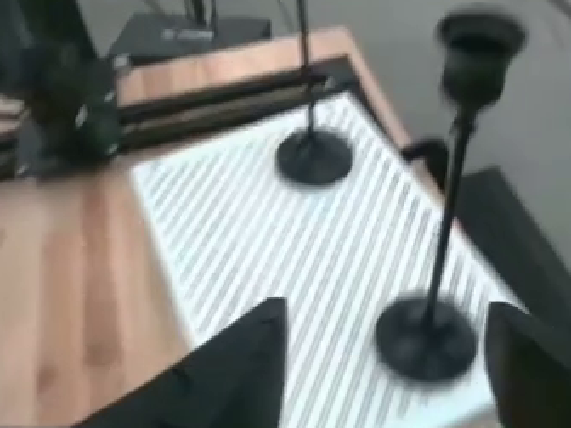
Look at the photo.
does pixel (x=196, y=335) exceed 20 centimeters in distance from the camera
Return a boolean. true
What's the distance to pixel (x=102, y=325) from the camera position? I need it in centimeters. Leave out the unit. 56.5
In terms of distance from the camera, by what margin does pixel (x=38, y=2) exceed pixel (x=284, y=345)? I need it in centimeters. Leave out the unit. 85.4
